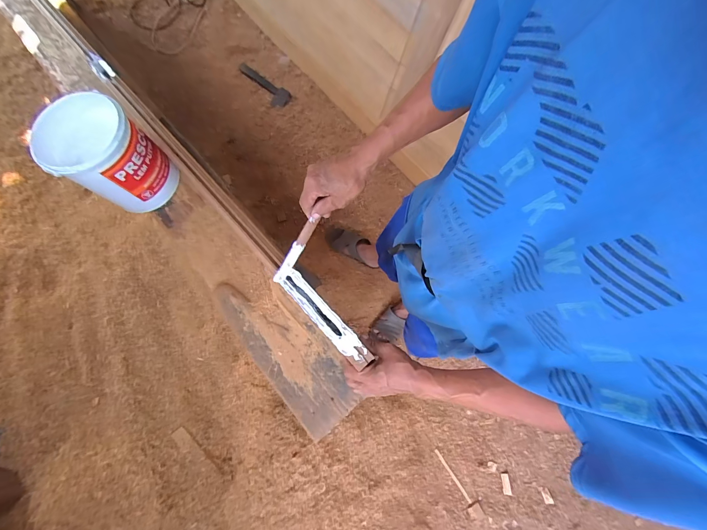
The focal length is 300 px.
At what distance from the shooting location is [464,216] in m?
0.32

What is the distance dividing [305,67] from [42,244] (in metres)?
1.30

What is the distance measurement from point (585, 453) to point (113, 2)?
8.224 feet

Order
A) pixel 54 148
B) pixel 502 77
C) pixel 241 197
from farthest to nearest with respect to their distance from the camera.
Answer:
pixel 241 197 > pixel 54 148 > pixel 502 77

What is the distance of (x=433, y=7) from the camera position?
3.054 feet

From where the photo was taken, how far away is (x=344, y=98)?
144.5cm

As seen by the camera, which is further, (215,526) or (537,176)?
(215,526)

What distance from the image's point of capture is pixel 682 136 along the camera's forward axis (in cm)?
14.7

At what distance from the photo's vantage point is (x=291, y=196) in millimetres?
1449

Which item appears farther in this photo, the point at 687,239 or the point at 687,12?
the point at 687,239

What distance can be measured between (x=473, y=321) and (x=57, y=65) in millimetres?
1230

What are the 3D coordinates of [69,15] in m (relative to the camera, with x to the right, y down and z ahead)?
(-0.853, -0.752, 0.904)

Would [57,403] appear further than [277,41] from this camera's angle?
No

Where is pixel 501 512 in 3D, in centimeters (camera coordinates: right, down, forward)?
(56.6, 94.7, 115.1)

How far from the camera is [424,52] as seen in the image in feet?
3.42

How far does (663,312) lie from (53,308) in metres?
1.13

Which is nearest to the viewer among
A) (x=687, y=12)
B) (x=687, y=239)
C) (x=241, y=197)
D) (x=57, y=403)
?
(x=687, y=12)

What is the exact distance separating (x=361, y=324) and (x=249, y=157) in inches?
37.62

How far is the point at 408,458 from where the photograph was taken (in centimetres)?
114.3

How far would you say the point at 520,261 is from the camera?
0.27 metres

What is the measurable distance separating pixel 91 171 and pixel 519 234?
719 millimetres

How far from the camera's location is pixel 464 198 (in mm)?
302

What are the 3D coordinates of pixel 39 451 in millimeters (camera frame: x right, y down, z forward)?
(-756, 451, 725)
